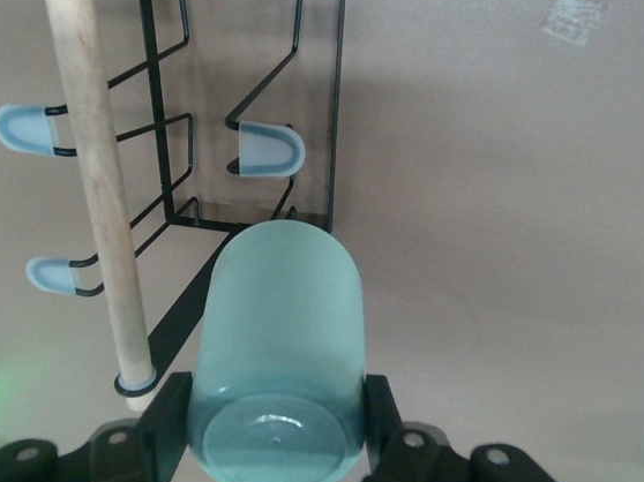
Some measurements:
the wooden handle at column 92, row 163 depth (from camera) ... 14.8 cm
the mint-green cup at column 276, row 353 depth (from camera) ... 13.2 cm
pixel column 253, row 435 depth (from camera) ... 13.1 cm
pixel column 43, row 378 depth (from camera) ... 48.4 cm
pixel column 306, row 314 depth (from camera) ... 14.6 cm
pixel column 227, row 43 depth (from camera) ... 28.9 cm
